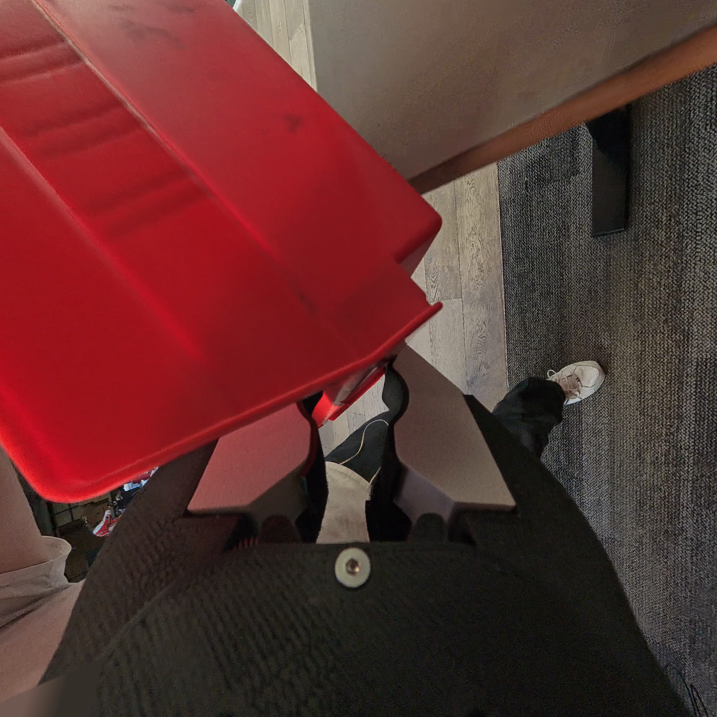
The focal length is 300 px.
Input: In three-dimensional space, how far apart are the surface at (685, 394) and the surface at (184, 79)?
Output: about 123.4 cm
Input: depth of the surface at (609, 189)
Output: about 87.2 cm
Input: For this image, determine the depth of the surface at (206, 342).
Output: about 6.7 cm
